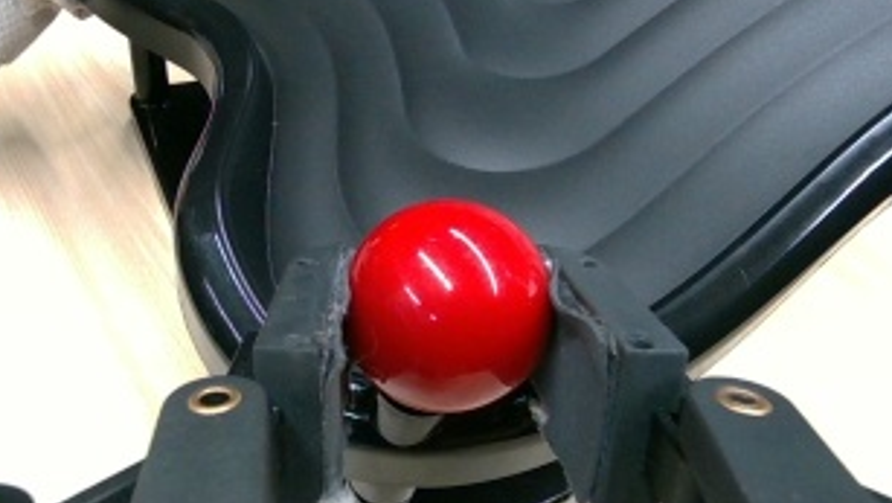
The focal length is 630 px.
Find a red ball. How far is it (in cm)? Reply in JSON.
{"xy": [448, 277], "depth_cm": 8.8}
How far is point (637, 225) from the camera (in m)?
0.138
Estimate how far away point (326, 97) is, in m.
0.177
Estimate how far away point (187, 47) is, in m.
0.195
